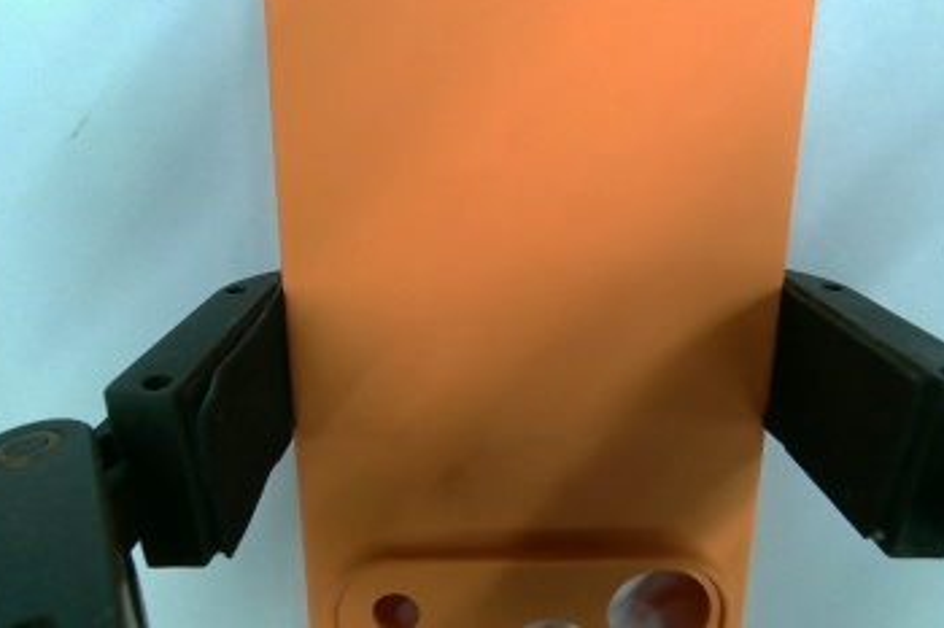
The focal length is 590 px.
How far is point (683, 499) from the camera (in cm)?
9.0
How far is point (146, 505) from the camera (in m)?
0.066
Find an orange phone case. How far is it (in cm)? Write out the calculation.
Location: (535, 136)
Opposite edges: (287, 304), (775, 304)
Apparent span = 775 − 287 = 488 px
Real span ≈ 6.9 cm
Distance = focal length × real span ÷ apparent span = 590 × 6.9 ÷ 488 = 8.3 cm
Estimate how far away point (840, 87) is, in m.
0.096
